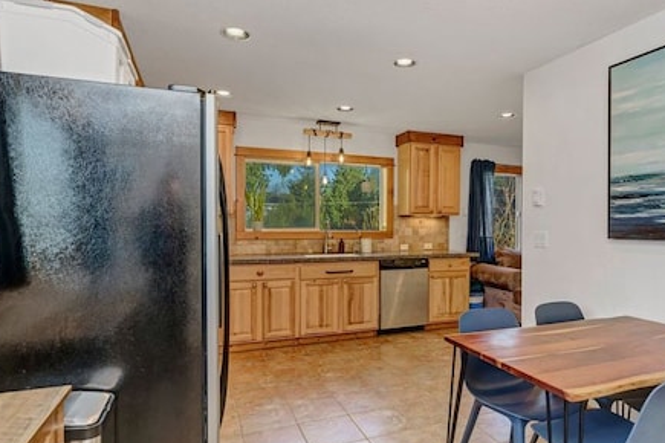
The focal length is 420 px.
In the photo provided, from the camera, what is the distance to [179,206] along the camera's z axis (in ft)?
5.00

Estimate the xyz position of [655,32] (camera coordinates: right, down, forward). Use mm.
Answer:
(1763, -1030, 2157)

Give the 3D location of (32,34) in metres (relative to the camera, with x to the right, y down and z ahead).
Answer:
(-1.17, -0.74, 1.78)

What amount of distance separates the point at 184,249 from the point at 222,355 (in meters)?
0.56

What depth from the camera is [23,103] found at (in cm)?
143

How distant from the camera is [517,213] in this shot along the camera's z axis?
6.08 meters

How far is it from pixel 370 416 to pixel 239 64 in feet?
8.57

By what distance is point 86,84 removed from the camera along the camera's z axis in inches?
57.9

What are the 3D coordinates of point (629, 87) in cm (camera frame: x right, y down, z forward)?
(169, -76, 226)

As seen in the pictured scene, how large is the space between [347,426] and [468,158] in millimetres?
4085

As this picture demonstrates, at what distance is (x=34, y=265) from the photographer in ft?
4.67

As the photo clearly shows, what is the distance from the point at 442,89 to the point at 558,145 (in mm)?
1163

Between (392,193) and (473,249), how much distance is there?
134cm

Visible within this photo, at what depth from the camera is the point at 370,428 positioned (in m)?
2.52

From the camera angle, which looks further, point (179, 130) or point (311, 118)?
point (311, 118)

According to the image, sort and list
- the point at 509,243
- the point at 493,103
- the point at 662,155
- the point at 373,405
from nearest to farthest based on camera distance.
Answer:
the point at 662,155
the point at 373,405
the point at 493,103
the point at 509,243

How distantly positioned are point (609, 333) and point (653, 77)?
141 cm

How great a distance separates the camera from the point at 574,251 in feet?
8.58

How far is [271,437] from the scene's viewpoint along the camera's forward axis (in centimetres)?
247

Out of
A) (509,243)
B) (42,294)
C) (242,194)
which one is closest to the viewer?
(42,294)

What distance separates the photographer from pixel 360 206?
17.3 feet

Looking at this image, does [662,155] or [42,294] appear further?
[662,155]

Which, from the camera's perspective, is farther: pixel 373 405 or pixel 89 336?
pixel 373 405
